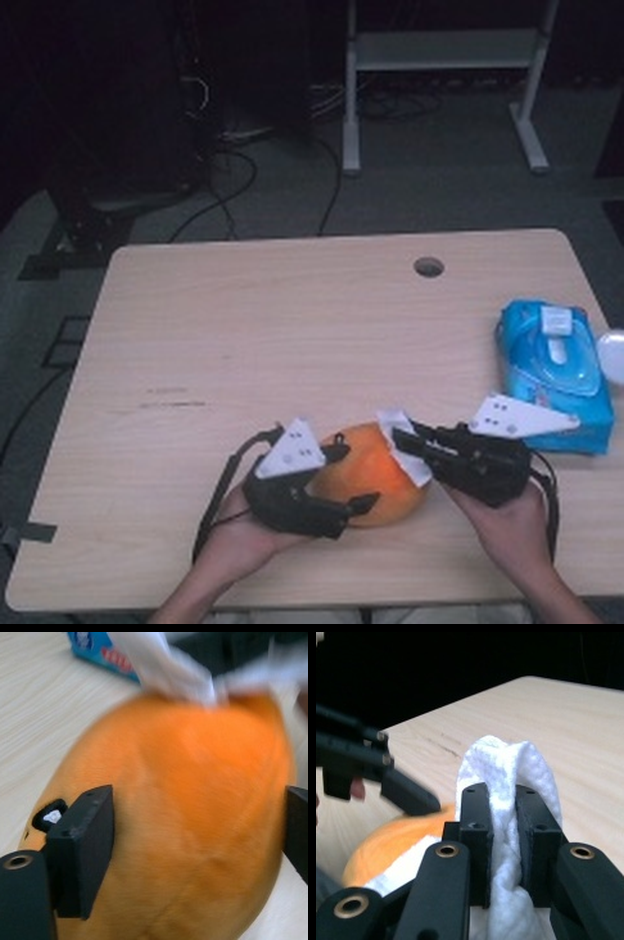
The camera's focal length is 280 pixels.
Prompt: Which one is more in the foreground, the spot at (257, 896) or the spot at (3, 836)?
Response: the spot at (257, 896)

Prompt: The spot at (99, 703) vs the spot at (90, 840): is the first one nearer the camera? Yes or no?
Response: no

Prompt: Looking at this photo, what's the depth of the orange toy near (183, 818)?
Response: 8.1 centimeters

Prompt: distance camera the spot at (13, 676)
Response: 33.8 centimeters

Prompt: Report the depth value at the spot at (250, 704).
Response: 10.1 centimeters

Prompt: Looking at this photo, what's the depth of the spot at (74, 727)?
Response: 27.7 centimeters

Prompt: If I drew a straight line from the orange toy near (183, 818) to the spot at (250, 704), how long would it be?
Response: 5.2 centimeters

